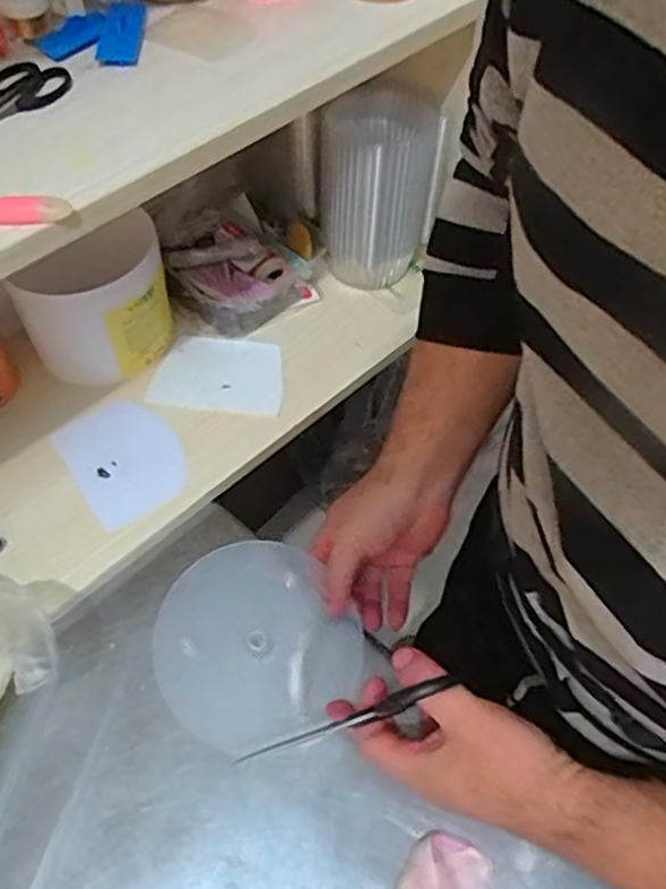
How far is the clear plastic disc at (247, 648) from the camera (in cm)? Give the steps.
Edge pixels: (192, 564), (312, 727)
Actual span ≈ 15.0 cm
Span in the image = sqrt((312 - 192)^2 + (727 - 564)^2) = 202 px
Focal length ≈ 680 px
Depth = focal length * actual span / span in the image = 680 * 15.0 / 202 = 50.5 cm
